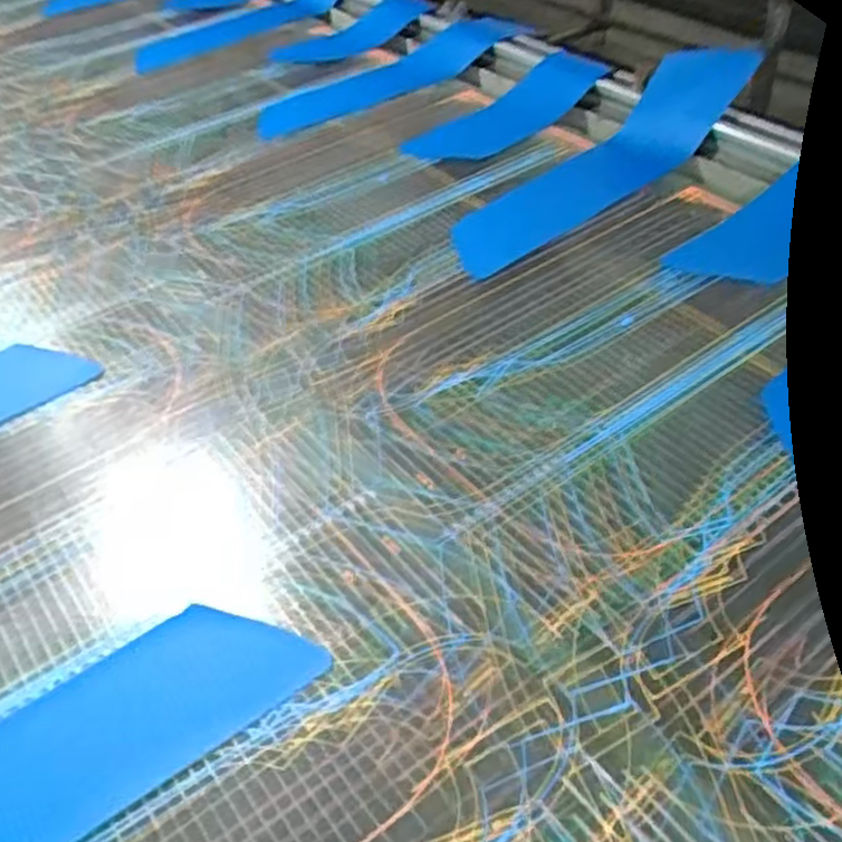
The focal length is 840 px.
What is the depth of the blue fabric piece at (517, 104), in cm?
122.3
